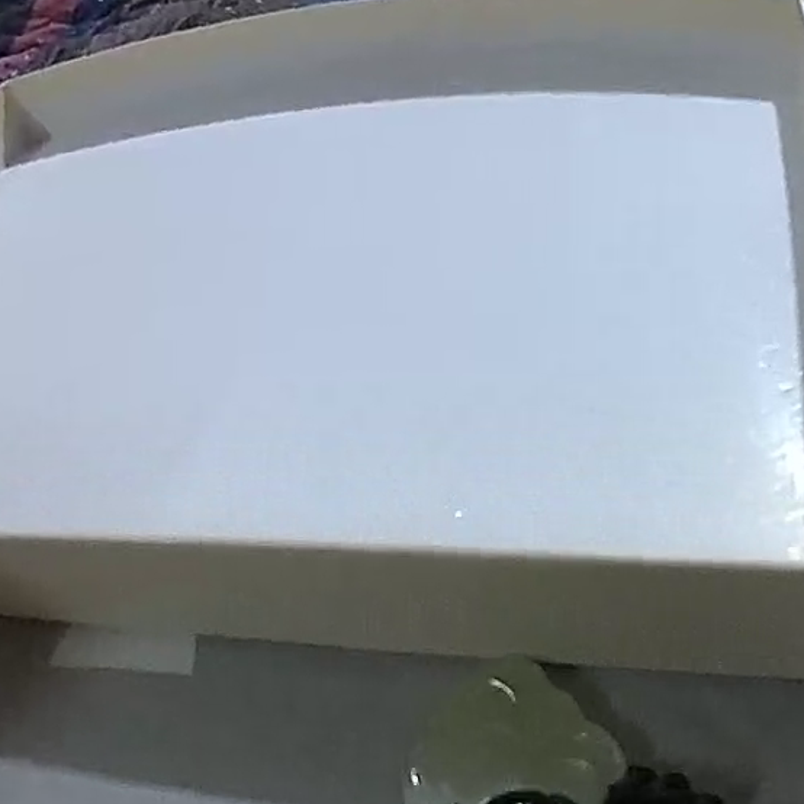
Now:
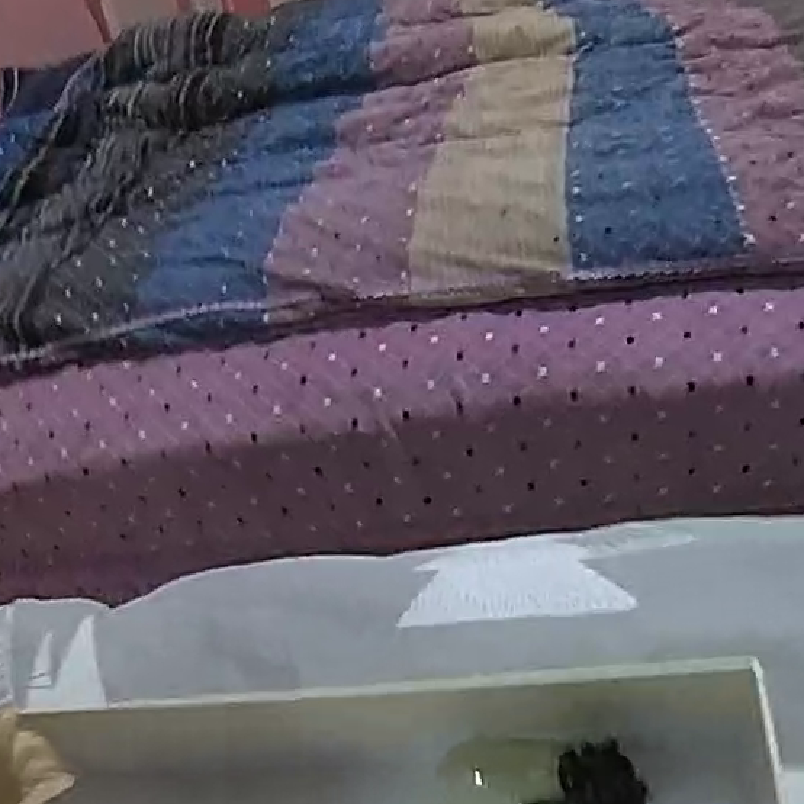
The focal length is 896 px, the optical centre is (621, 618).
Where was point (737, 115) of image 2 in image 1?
out of view
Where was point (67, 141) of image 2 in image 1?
out of view
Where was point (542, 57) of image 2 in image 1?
out of view
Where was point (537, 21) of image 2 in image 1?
out of view
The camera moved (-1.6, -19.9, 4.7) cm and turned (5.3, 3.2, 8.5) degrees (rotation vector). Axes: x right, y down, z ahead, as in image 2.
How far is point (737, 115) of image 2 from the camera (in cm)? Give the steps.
Match in image 1: out of view, so can't triangulate
Depth by eye ≈ 92.3 cm
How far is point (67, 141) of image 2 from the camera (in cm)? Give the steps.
Match in image 1: out of view, so can't triangulate
Depth by eye ≈ 114.2 cm
